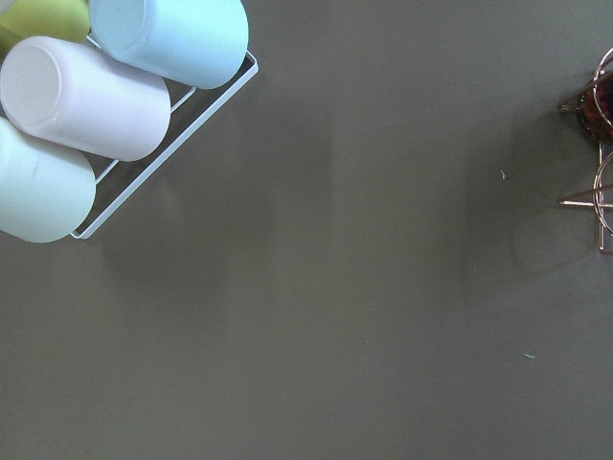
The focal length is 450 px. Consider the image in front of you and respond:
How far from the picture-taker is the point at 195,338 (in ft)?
1.30

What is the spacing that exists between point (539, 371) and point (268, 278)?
0.26m

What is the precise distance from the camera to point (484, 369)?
0.40m

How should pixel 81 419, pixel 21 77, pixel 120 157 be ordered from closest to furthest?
pixel 21 77 < pixel 120 157 < pixel 81 419

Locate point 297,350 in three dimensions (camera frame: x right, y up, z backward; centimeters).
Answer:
(-0.8, -10.5, -39.7)

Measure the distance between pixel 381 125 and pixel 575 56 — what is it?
19.4 centimetres

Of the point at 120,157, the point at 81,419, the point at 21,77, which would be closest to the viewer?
the point at 21,77

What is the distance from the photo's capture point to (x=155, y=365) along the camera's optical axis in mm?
395

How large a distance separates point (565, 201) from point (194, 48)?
34.3 cm

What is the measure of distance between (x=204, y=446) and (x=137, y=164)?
0.845 ft

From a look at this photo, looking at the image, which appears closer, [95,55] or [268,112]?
[95,55]

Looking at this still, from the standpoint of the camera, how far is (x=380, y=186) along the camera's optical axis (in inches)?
16.01

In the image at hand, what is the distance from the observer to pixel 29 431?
39.1 centimetres

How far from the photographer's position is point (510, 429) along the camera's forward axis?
39.2cm

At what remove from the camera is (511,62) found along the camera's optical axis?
41.5 cm

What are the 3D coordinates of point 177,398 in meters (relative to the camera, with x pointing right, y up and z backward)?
(-0.114, -0.146, -0.393)

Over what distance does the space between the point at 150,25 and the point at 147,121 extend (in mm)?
66

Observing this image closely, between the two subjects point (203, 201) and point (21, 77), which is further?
point (203, 201)

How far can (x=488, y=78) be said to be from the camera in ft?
1.36

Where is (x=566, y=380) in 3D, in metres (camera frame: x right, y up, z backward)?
(0.231, -0.132, -0.396)

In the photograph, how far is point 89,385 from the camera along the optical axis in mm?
394

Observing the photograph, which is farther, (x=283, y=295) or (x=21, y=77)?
(x=283, y=295)

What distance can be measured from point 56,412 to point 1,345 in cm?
7.8
